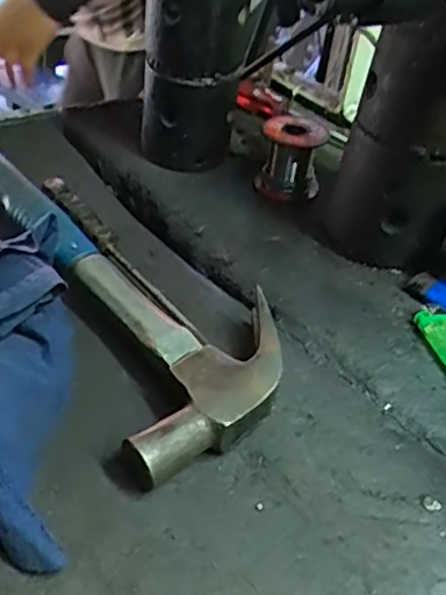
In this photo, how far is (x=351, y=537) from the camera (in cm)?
31.8

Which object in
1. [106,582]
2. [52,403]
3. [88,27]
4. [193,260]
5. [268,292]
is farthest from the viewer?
[88,27]

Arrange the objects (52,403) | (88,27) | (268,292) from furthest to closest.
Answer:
(88,27) > (268,292) > (52,403)

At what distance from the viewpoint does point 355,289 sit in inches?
18.13

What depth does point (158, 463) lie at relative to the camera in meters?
0.317

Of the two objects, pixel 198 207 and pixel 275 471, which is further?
pixel 198 207

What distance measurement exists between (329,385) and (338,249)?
14.0 cm

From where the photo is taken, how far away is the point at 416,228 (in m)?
0.459

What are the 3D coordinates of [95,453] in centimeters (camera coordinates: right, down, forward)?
(-6.7, 8.2, 34.1)

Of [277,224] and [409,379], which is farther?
[277,224]

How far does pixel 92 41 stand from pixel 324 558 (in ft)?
2.944

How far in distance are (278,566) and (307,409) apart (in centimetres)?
9.5

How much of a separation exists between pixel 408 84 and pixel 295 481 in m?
0.249

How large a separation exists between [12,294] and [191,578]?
168 mm

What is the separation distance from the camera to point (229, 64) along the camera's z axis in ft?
1.699

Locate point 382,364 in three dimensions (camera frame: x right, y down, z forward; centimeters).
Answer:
(9.7, 4.0, 40.5)

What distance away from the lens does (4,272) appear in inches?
13.96

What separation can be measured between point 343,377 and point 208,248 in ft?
0.508

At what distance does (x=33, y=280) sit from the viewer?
35.2 cm

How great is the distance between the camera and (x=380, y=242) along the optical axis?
18.54 inches

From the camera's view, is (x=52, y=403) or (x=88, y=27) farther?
(x=88, y=27)

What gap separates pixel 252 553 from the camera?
0.309 meters

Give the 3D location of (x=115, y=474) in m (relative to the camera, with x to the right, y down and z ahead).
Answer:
(-0.055, 0.091, 0.334)
